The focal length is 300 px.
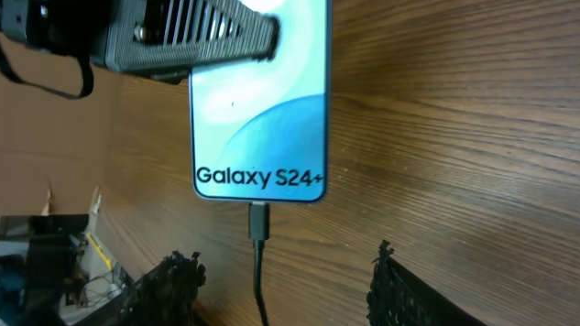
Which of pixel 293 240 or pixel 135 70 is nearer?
pixel 135 70

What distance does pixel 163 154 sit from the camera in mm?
595

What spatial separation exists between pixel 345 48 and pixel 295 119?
231mm

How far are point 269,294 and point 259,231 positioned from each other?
25.1 centimetres

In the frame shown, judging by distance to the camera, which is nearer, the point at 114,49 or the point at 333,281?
the point at 114,49

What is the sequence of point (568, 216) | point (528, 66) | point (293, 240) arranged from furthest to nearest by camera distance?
point (293, 240) > point (528, 66) > point (568, 216)

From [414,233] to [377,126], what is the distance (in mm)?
110

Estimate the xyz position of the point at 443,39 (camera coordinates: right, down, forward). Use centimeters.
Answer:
(14.3, -11.4, 27.5)

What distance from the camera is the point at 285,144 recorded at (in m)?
0.152

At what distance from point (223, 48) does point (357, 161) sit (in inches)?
8.44

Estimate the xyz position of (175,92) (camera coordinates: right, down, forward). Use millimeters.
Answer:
(-228, -142, 588)

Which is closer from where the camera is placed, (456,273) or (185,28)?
(185,28)

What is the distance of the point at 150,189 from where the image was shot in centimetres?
61.6

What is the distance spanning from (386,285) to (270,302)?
0.330 metres

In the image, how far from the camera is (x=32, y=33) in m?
0.123

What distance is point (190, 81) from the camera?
6.25 inches

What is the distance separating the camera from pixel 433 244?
265 millimetres

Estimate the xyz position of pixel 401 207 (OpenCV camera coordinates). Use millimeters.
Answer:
(107, 43, 285)

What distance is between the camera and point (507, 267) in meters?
0.230

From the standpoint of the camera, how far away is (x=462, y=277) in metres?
0.249

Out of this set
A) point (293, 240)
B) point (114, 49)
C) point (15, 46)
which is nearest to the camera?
point (114, 49)

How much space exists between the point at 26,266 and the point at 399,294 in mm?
3960

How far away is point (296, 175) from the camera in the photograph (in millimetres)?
155
